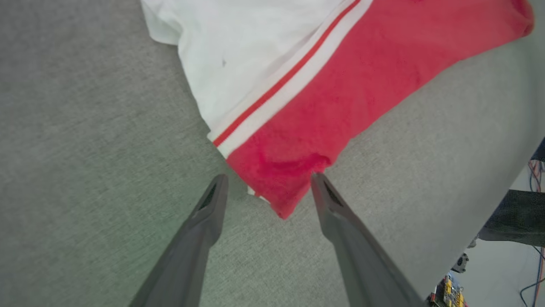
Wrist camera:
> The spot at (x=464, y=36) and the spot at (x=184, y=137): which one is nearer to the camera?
the spot at (x=184, y=137)
